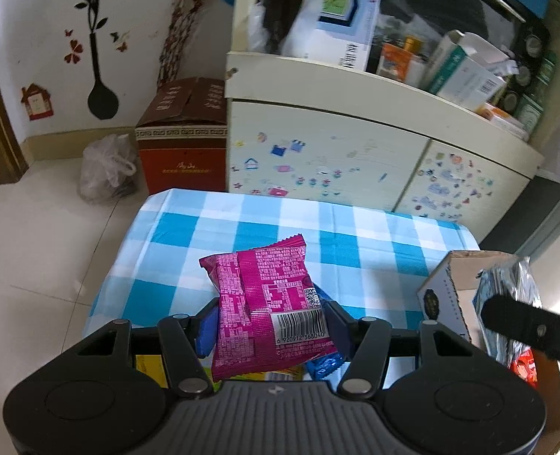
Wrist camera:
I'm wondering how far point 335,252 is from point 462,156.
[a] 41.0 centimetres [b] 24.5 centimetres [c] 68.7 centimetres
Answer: b
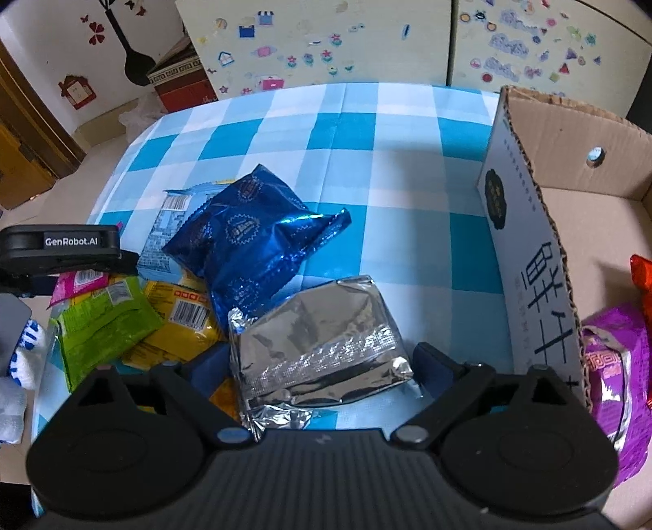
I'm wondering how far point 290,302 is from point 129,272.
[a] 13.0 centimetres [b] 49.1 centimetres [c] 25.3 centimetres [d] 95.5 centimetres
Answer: a
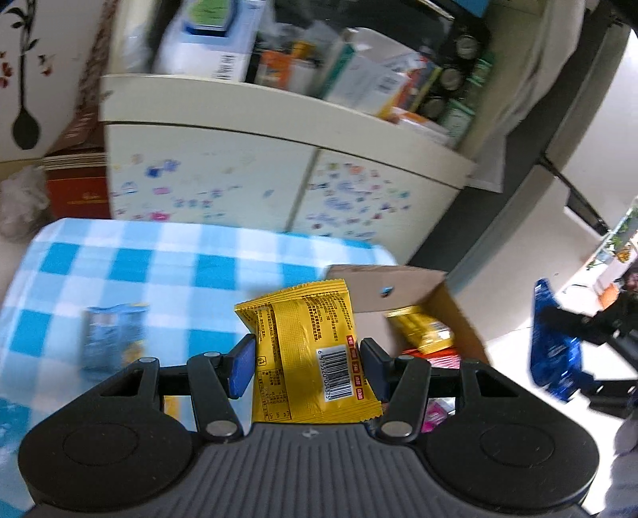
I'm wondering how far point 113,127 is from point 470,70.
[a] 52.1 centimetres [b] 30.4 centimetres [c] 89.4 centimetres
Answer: a
